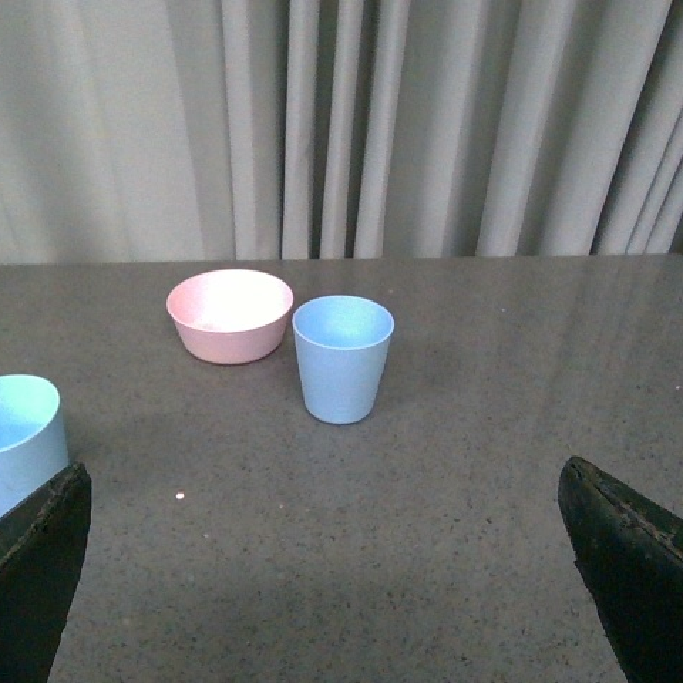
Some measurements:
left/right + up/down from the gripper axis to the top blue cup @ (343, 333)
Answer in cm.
right: 4.6 centimeters and down: 15.4 centimeters
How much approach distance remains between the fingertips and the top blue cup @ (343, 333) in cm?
33.6 centimeters
